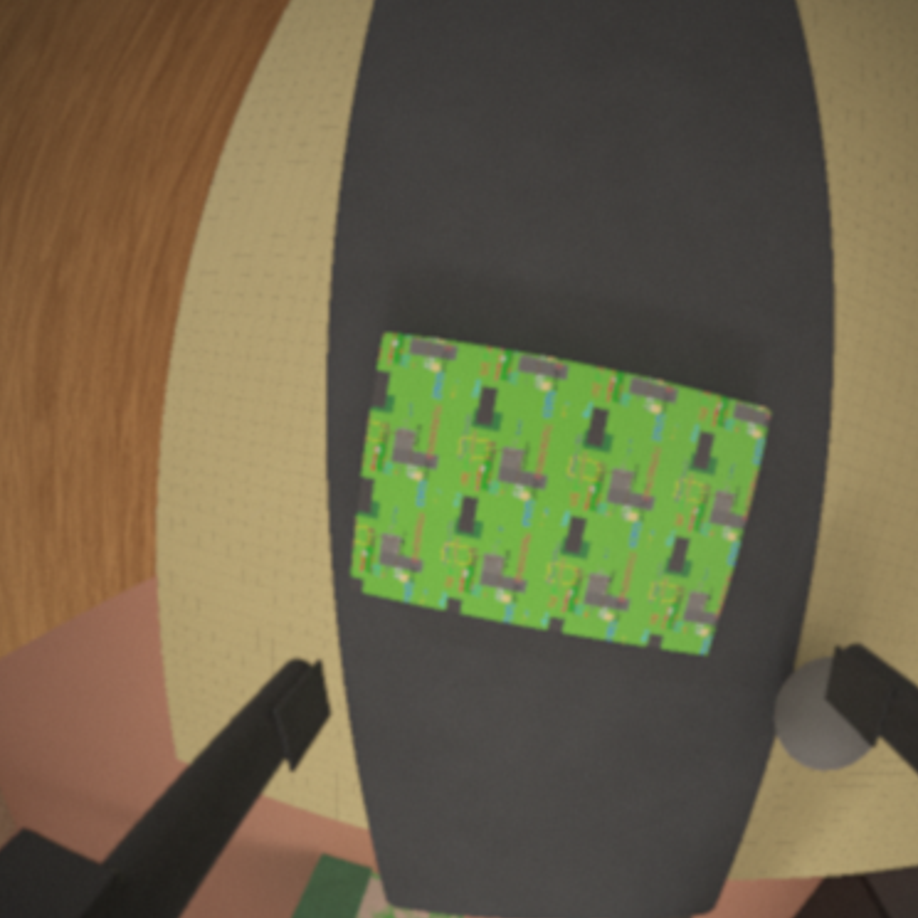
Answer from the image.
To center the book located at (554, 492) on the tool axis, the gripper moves 0 centimeters left and 2 centimeters up.
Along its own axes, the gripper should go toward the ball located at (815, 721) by 13 centimeters right and 9 centimeters down.
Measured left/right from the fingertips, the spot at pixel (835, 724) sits 14 centimeters right.
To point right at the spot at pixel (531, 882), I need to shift 1 centimeter left and 27 centimeters down.
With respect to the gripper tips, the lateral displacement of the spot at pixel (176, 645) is 25 centimeters left.
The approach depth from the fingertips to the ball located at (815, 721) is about 11 centimeters.
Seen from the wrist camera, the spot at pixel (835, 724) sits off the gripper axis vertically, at 9 centimeters down.
